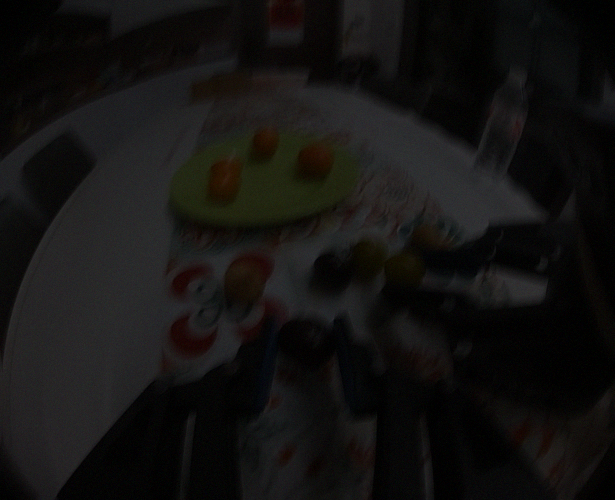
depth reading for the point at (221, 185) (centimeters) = 20.6
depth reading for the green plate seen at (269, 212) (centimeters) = 19.5
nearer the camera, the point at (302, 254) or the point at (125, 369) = point at (125, 369)
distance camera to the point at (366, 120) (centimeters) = 47.3
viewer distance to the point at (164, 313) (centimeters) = 14.9
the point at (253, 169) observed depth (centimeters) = 27.3
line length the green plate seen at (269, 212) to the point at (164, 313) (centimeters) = 11.7
